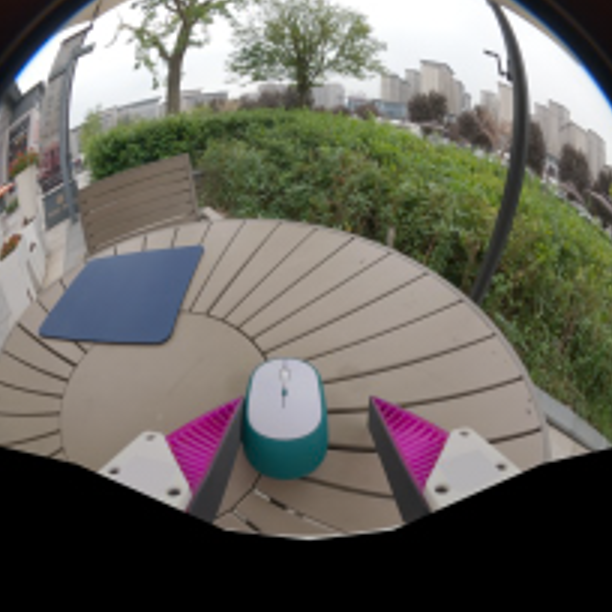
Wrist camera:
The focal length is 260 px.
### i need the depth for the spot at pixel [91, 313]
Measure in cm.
26.2 cm

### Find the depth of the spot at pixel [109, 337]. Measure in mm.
237 mm

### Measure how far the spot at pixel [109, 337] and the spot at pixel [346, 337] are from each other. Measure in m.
0.268 m

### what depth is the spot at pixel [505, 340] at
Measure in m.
0.257 m

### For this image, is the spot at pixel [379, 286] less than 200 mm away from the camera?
No

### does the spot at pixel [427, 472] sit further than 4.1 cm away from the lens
Yes

